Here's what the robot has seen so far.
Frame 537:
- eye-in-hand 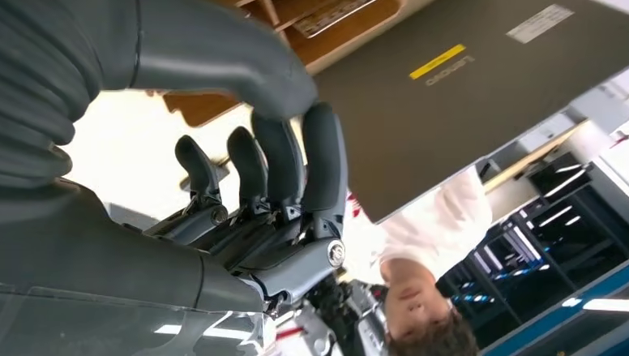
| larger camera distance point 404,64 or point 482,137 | point 404,64 |
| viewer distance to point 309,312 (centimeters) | 181.5 |
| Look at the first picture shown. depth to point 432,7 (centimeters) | 48.1 |
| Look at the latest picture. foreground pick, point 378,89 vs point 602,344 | point 378,89 |
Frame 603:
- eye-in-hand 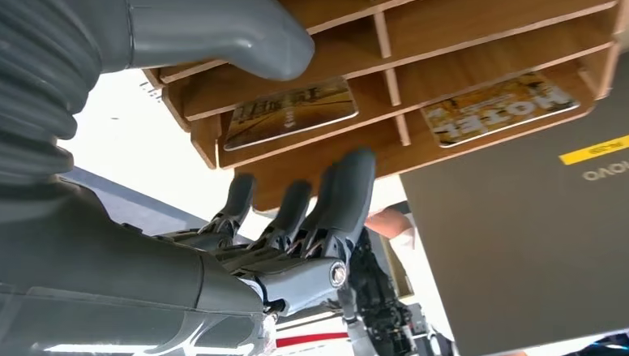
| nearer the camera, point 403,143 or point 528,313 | point 403,143 |
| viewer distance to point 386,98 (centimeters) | 17.2 |
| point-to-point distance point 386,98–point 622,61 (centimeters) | 33.4 |
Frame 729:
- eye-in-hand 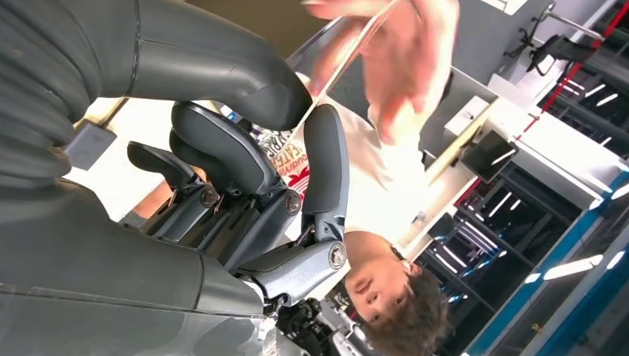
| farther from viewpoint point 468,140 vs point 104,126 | point 468,140 |
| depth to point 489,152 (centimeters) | 270.0 |
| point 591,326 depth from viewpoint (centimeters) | 318.9 |
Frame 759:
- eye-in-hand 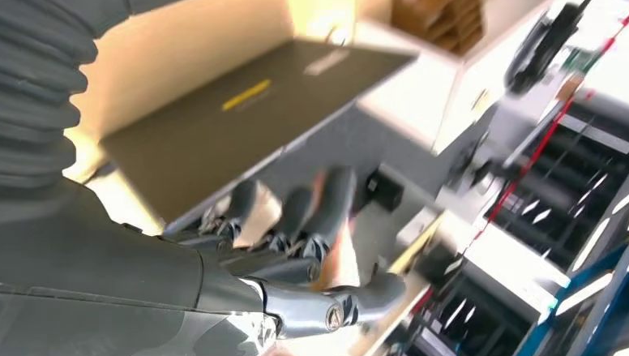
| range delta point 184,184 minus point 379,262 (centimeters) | -228.9 |
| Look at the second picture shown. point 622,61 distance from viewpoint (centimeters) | 35.0 |
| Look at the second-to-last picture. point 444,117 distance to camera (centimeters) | 265.5 |
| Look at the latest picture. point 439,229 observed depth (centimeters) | 280.0 |
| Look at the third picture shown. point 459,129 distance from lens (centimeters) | 252.0 |
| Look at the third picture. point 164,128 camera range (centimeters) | 54.3 |
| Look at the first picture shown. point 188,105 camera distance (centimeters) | 26.0 |
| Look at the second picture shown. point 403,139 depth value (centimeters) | 18.2 |
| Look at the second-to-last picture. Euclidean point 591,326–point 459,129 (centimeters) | 238.9 |
